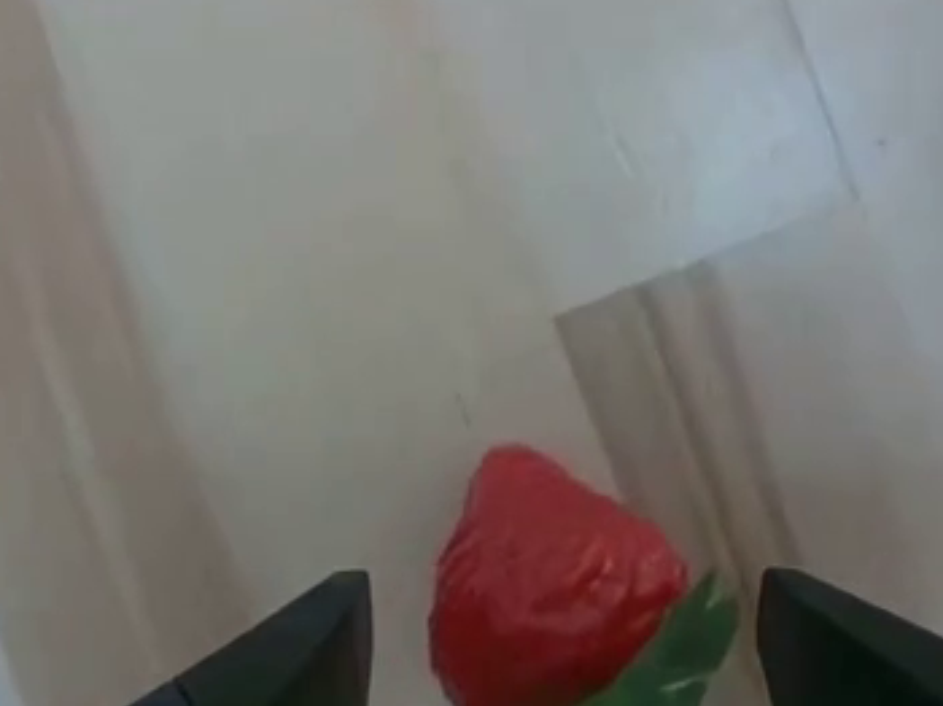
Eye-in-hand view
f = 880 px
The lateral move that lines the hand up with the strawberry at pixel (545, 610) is 0.2 inches left.
